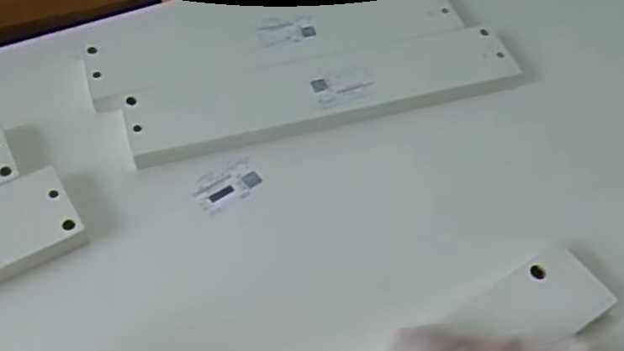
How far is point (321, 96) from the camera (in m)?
0.575
